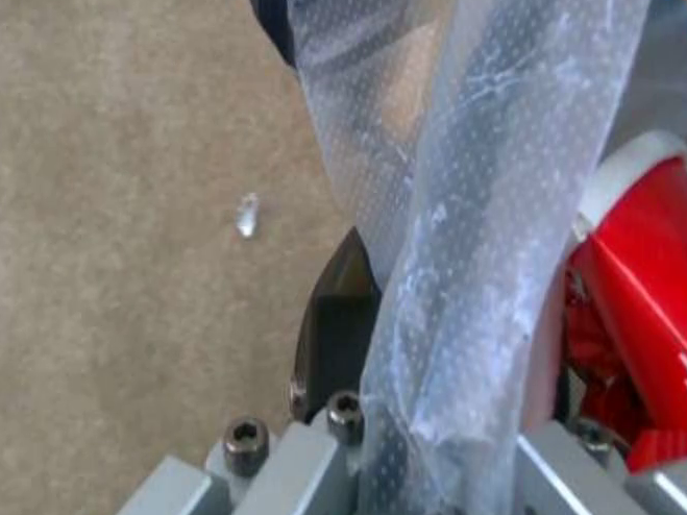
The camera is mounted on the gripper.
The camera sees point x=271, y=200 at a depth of 0.53 meters.
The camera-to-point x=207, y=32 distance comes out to 0.61 meters.
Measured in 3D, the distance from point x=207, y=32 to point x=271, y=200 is 0.20 meters.
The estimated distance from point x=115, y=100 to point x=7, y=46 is 0.14 meters.
